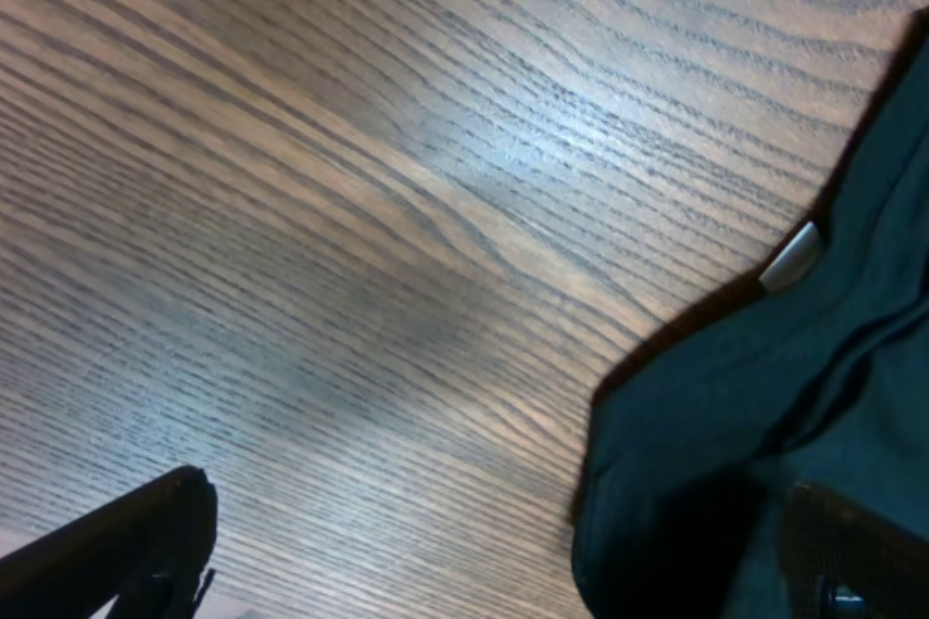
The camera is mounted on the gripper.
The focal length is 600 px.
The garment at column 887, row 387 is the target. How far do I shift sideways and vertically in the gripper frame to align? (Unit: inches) 5.8 in to the right, 2.3 in down
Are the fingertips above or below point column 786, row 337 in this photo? below
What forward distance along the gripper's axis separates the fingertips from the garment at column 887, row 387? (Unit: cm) 11.5 cm
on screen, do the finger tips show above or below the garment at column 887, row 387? below
